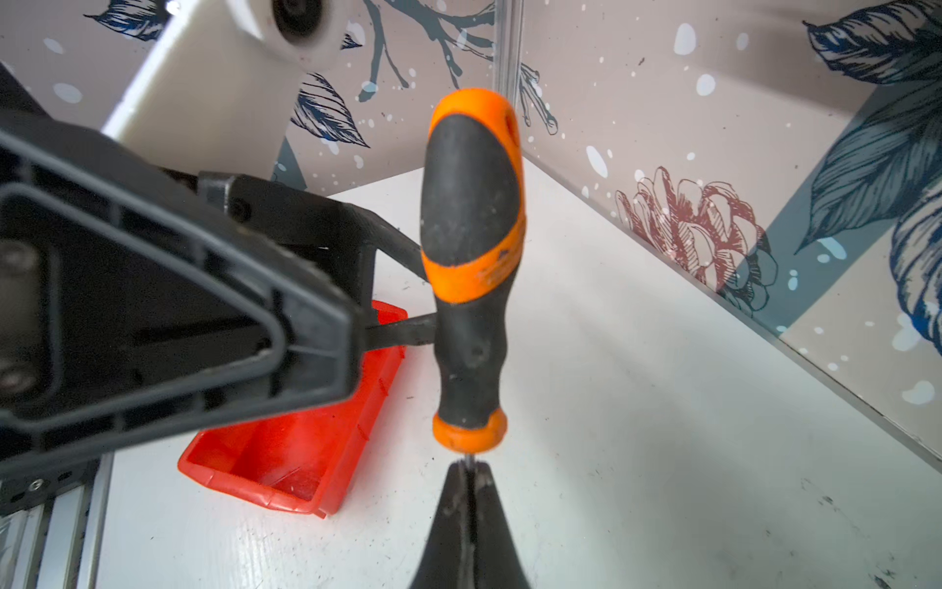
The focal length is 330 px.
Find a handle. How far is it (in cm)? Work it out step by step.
Position in the image: (472, 231)
Endpoints: (426, 271), (515, 271)
Span in the image = 515 - 426 = 89 px
Physical span: about 2.0 cm
Depth = focal length * physical span / span in the image = 330 * 2.0 / 89 = 7.4 cm
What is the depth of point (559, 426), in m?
0.349
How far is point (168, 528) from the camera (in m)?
0.296
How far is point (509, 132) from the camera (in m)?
0.074
